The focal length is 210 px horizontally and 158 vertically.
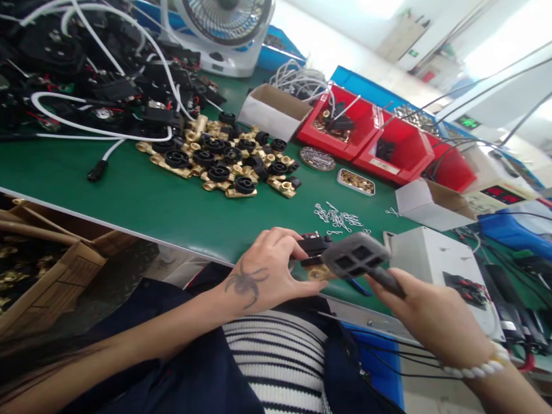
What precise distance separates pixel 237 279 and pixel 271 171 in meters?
0.266

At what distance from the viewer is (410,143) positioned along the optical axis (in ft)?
2.096

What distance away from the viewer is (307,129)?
19.76 inches

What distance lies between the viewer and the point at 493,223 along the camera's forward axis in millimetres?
606

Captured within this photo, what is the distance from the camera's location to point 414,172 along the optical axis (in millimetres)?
552

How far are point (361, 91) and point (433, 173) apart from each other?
2.002 feet

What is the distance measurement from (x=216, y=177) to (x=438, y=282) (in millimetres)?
388

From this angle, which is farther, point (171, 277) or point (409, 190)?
point (409, 190)

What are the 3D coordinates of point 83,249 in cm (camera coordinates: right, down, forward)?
(-42.4, 12.4, 42.9)

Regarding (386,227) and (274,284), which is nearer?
(274,284)

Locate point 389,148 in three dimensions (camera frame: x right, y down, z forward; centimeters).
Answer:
(35.3, -23.9, 68.7)

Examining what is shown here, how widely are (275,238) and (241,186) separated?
0.137m

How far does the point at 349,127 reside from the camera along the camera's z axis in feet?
1.927

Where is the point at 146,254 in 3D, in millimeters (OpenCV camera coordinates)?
(-457, 225, 698)

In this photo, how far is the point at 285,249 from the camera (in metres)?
0.219

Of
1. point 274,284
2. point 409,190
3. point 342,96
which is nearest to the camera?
point 274,284

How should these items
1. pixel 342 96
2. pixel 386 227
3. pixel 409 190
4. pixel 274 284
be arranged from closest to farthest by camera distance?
1. pixel 274 284
2. pixel 386 227
3. pixel 409 190
4. pixel 342 96

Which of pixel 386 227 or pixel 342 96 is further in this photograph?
pixel 342 96

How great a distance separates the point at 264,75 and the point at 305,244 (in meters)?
0.764

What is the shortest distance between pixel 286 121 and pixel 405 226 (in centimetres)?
41.2

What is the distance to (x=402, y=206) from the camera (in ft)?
1.723

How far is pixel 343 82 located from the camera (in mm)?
950

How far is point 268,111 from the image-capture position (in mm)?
458
